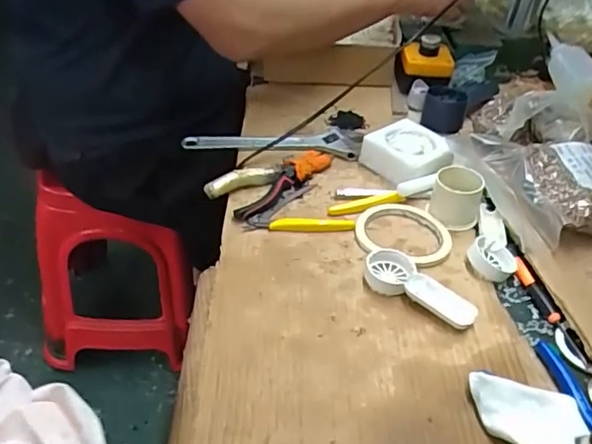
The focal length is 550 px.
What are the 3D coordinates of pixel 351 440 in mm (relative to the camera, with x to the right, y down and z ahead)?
(42, 164, 416)

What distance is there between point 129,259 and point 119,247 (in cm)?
4.0

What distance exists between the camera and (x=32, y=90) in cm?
82.8

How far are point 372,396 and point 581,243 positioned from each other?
0.30 m

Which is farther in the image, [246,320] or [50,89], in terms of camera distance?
[50,89]

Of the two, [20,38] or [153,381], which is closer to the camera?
[20,38]

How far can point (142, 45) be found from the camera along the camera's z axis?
75.4 centimetres

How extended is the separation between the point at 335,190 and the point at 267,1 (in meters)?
0.23

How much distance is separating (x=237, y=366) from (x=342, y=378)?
0.09 meters

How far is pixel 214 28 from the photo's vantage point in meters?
0.64

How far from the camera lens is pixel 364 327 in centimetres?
49.8

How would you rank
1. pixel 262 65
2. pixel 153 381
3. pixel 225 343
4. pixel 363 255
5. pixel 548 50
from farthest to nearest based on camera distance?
pixel 153 381, pixel 548 50, pixel 262 65, pixel 363 255, pixel 225 343

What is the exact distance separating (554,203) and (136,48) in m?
0.57

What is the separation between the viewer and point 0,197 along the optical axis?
148.3 cm

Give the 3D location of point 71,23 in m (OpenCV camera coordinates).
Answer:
(-0.317, -0.280, 0.781)

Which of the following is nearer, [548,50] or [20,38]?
[20,38]

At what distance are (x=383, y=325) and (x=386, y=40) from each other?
0.54 meters

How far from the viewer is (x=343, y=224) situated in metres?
0.60

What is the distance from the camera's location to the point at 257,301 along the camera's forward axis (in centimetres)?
51.2

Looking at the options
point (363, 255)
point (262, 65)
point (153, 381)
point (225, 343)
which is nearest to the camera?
point (225, 343)

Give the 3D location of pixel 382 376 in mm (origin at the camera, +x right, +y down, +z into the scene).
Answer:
(72, 128, 459)

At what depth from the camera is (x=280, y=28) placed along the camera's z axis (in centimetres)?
70.0

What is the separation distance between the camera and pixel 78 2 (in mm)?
775
